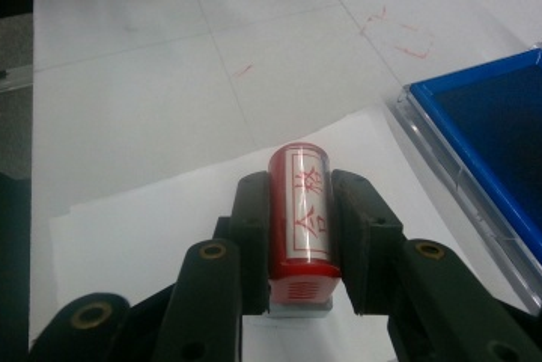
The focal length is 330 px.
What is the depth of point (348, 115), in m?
0.176
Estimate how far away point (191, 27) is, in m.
0.210
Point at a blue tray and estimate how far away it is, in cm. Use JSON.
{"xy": [508, 107], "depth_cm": 15.8}
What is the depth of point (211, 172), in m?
0.152
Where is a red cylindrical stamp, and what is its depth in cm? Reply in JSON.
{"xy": [304, 269], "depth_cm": 8.1}
